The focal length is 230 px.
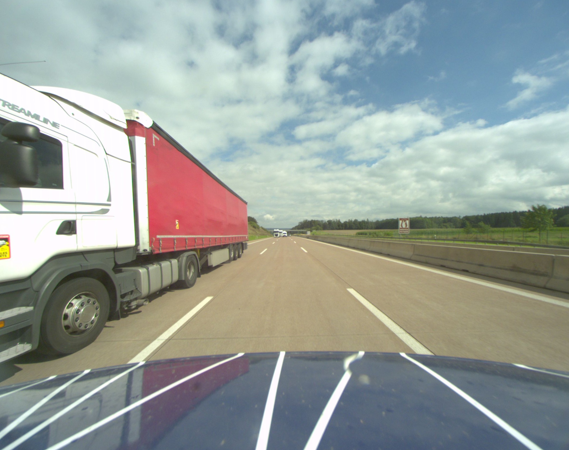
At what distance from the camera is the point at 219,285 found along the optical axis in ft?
25.1

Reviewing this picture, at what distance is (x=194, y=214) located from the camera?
7210 millimetres

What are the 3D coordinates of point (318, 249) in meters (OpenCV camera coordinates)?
(3.04, 2.29, 21.08)

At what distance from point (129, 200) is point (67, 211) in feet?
4.22

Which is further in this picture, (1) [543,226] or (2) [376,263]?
(1) [543,226]

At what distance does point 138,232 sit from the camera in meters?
4.58

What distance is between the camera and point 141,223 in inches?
187

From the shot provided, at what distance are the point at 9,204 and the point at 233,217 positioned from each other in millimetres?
10460

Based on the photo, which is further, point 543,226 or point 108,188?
point 543,226

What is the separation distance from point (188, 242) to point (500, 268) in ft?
30.5

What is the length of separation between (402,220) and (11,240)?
59841mm

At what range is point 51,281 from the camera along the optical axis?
2.86 meters

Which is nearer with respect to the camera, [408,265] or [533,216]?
[408,265]

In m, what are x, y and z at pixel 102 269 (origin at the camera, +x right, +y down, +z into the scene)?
(-2.90, 0.71, 3.68)

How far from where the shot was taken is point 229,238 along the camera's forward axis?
11.9 metres

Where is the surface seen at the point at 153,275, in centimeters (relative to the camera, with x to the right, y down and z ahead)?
(-288, 110, 505)

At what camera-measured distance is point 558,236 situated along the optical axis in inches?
2263

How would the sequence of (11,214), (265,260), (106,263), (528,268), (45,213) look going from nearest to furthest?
(11,214), (45,213), (106,263), (528,268), (265,260)

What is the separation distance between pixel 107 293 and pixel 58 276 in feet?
3.19

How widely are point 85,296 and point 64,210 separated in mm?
1224

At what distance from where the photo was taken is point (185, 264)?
6405 millimetres

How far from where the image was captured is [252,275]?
9276 mm

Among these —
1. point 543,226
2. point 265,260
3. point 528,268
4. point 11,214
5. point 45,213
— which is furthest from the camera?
point 543,226
